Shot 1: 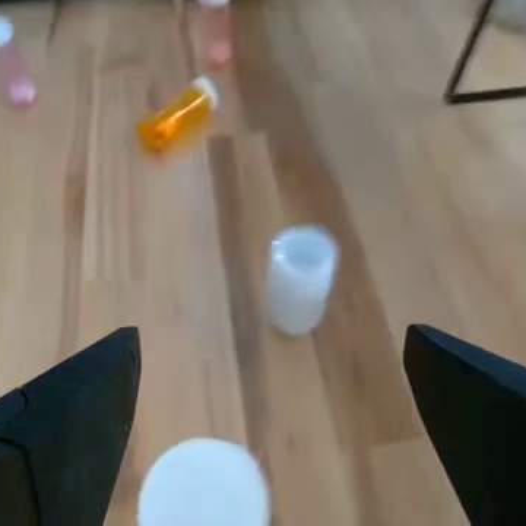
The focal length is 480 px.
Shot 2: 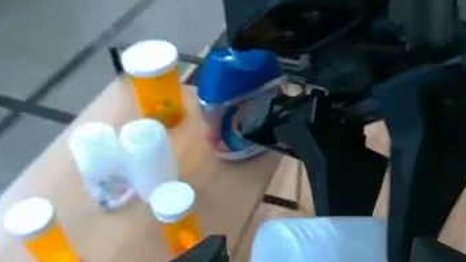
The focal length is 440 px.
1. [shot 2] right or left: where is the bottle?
right
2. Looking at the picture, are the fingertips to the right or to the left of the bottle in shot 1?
right
